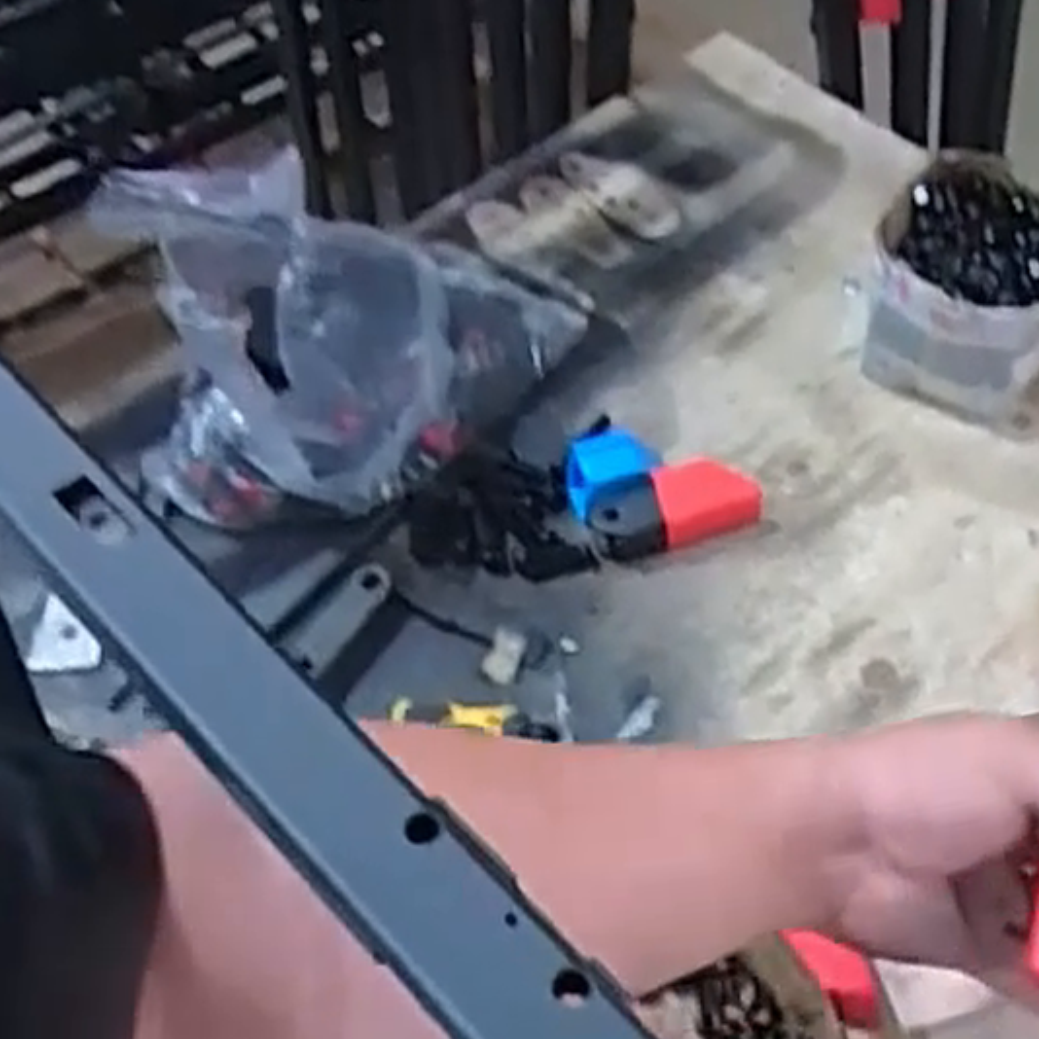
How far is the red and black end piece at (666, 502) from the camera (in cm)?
78.0
